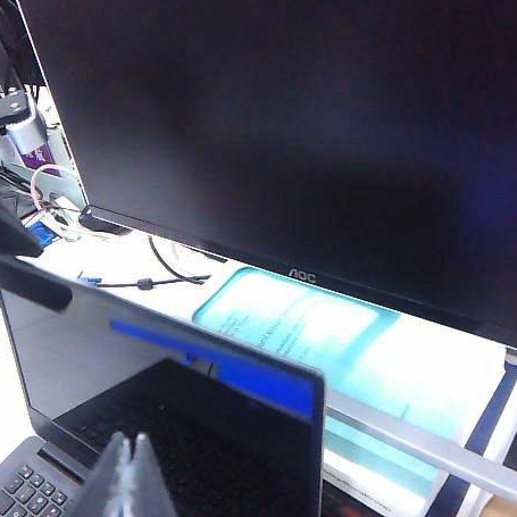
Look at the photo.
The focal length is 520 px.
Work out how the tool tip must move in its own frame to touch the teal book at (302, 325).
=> 4.5 inches right, 9.3 inches down and 12.3 inches forward
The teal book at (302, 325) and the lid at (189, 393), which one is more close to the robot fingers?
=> the lid
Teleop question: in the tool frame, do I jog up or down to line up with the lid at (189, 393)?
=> down
